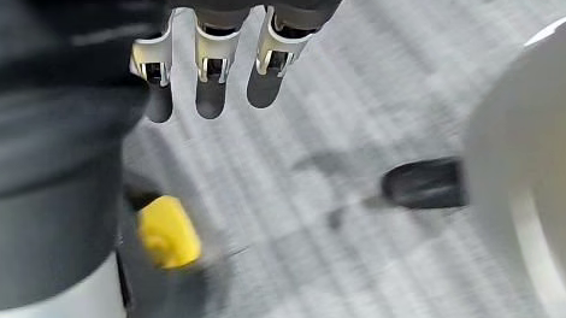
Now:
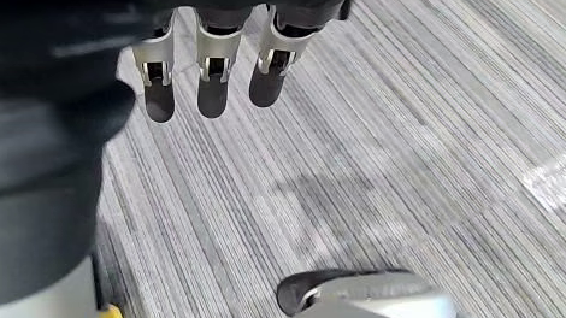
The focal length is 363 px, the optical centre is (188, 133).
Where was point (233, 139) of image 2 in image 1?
hidden
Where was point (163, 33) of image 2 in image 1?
on the gripper
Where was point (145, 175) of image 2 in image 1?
hidden
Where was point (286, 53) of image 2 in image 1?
on the gripper
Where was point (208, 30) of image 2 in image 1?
on the gripper
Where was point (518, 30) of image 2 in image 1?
out of view
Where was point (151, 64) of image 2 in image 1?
on the gripper
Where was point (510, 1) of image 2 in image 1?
out of view
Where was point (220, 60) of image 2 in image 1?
on the gripper
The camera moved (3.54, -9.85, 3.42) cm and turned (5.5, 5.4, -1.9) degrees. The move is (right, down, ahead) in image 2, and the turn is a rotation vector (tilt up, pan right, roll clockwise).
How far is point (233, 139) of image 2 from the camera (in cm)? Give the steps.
Match in image 1: hidden, so can't triangulate
Depth by eye ≈ 64.5 cm
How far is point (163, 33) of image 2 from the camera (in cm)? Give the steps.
Match in image 1: it moves with the camera, so can't triangulate
Depth by eye ≈ 12.8 cm
